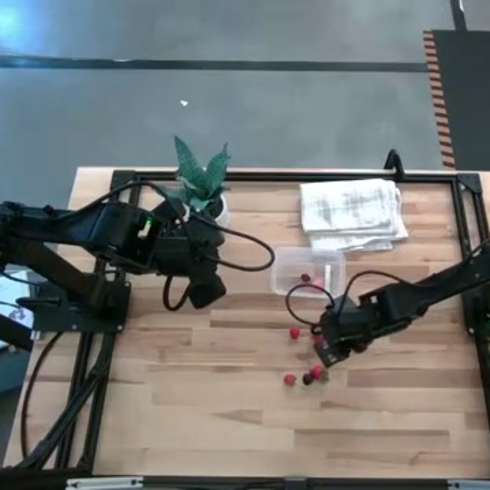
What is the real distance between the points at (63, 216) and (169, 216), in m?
0.172
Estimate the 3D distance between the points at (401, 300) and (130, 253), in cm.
44.5
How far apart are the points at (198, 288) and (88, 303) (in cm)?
32.0
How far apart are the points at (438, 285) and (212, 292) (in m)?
0.369
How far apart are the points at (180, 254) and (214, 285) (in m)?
0.129
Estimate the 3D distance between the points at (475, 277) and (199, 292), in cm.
43.7
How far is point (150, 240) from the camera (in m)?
0.587
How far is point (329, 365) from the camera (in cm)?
84.9
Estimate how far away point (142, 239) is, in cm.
62.0
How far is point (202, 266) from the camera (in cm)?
59.3
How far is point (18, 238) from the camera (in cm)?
62.2
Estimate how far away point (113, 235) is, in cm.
55.2
